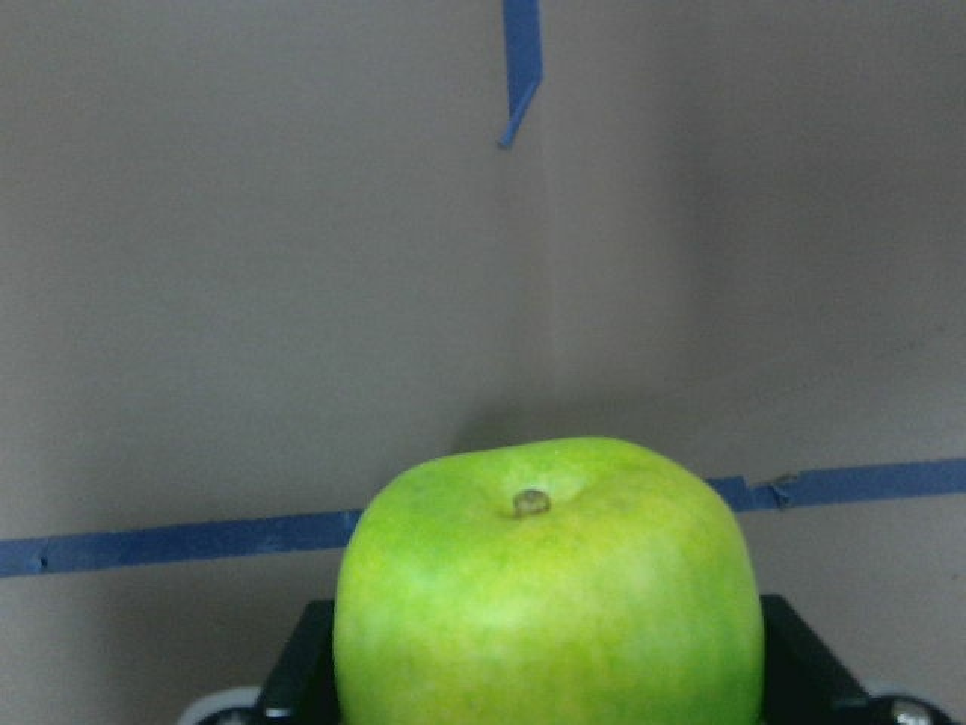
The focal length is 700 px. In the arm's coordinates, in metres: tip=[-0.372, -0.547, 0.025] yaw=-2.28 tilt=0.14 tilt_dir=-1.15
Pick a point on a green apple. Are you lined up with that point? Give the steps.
Green apple: at (548, 582)
Spot straight below the gripper: (541, 616)
Offset right in the picture ≈ -0.002 m
Offset up in the picture ≈ 0.018 m
Picture right, in the arm's axes = (cos(yaw), sin(yaw)) = (cos(-2.28), sin(-2.28)) = (-0.651, -0.759)
Picture up, in the arm's axes = (-sin(yaw), cos(yaw)) = (0.759, -0.651)
Move = offset right × picture right + offset up × picture up = -0.002 × (-0.651, -0.759) + 0.018 × (0.759, -0.651) = (0.015, -0.010) m
Goal = tip + move = (-0.372, -0.547) + (0.015, -0.010) = (-0.357, -0.557) m
Distance to move = √(0.015² + (-0.010)²) = 0.018 m
Lined up (within 0.02 m)? 0.018 < 0.02, so yes
